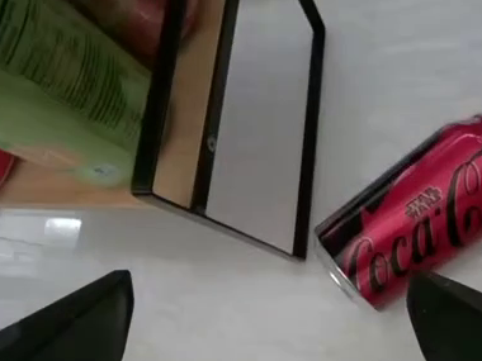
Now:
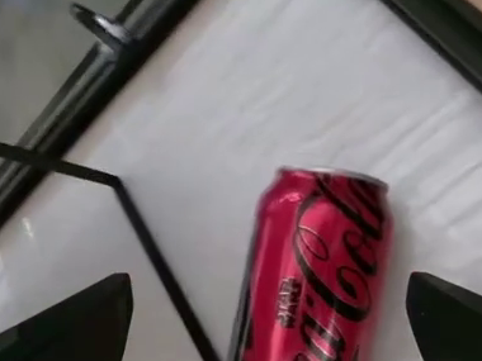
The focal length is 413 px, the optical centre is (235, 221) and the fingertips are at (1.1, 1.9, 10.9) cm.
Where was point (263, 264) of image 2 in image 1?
[422, 167]
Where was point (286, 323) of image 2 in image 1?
[409, 213]
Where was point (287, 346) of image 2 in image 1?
[399, 226]
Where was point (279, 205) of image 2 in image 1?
[465, 138]
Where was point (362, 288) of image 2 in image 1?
[474, 230]
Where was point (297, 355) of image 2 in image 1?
[401, 236]
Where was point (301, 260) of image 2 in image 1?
[453, 183]
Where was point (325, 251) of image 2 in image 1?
[474, 190]
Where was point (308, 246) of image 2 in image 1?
[466, 179]
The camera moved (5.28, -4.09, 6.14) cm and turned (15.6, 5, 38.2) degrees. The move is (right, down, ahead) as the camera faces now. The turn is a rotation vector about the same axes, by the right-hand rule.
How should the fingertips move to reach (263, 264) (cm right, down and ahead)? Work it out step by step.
Same point in image 1: (422, 167)
Lens distortion: small
Corrected for the turn = (422, 167) rotated by (-15.6, -5, -38.2) degrees = (344, 185)
Disparity in x = 344 - 263 = 81 px
Pixels from centre = 344 - 235 = 109 px
Depth = (focal length × move right - pixels from centre × move ahead) / disparity = (413 × 5.28 - 109 × 6.14) / 81 = (2180.64 - 669.26) / 81 = 1511.38 / 81 = 18.7 cm
Right of the camera = (x - centre x) × depth / focal length = (263 - 235) × 18.7 / 413 = 1.3 cm
Down from the camera = (y - centre y) × depth / focal length = (264 - 221) × 18.7 / 413 = 1.9 cm
Offset = (right, down, depth) - fingertips = (1.3, 1.9, 18.7) - (1.1, 1.9, 10.9) = (0.2, 0.0, 7.8) cm
Would the fingertips close on that exact spot? no
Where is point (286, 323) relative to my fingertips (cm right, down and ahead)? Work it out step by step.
Same point in image 1: (409, 213)
Lens distortion: small
Corrected for the turn = (409, 213) rotated by (-15.6, -5, -38.2) degrees = (365, 225)
Disparity in y = 225 - 323 = -98 px
Pixels from centre = 225 - 221 = 4 px
Depth = (focal length × move down - pixels from centre × move ahead) / disparity = (413 × (-4.09) - 4 × 6.14) / (-98) = (-1689.17 - 24.56) / (-98) = -1713.73 / (-98) = 17.5 cm
Right of the camera = (x - centre x) × depth / focal length = (286 - 235) × 17.5 / 413 = 2.2 cm
Down from the camera = (y - centre y) × depth / focal length = (323 - 221) × 17.5 / 413 = 4.3 cm
Offset = (right, down, depth) - fingertips = (2.2, 4.3, 17.5) - (1.1, 1.9, 10.9) = (1.1, 2.4, 6.6) cm
Would the fingertips close on that exact spot? no
